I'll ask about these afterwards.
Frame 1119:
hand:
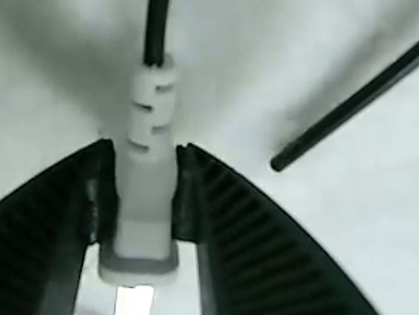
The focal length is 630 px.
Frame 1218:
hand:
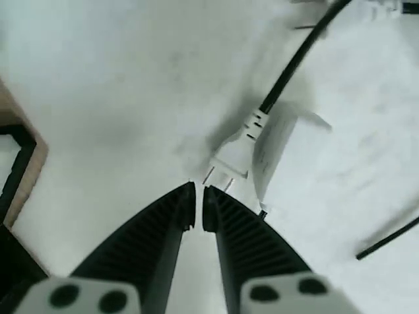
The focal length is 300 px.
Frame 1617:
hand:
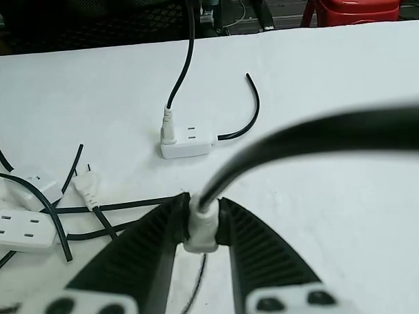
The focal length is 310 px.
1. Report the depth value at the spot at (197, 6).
62.4 cm
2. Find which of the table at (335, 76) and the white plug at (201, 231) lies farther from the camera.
the table
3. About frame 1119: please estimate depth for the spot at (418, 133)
11.9 cm
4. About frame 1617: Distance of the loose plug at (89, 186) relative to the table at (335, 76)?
29.7 cm
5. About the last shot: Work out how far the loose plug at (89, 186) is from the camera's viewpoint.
28.7 cm
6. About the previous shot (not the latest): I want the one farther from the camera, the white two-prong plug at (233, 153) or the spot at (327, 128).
the white two-prong plug at (233, 153)
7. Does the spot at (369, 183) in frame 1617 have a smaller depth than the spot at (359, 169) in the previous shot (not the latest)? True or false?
false
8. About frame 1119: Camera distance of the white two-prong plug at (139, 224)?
11.6 cm
